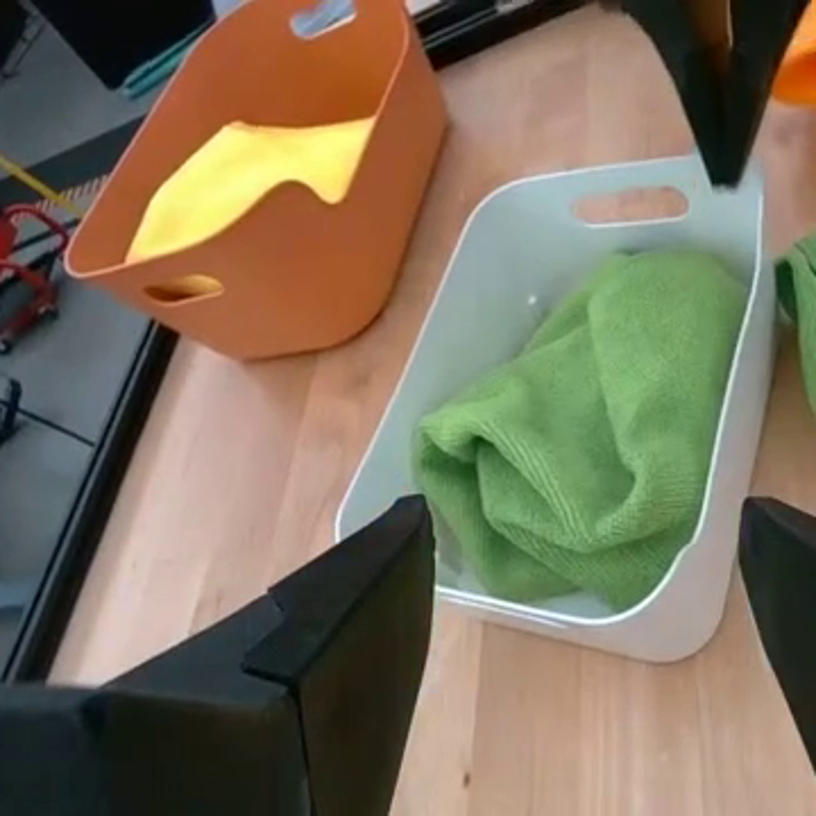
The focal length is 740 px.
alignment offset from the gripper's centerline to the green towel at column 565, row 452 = right: 0.7 cm, down: 4.9 cm
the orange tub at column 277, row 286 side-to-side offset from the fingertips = left: 15.1 cm
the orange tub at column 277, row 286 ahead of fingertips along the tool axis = 33.0 cm
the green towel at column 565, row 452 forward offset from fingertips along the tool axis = 15.3 cm
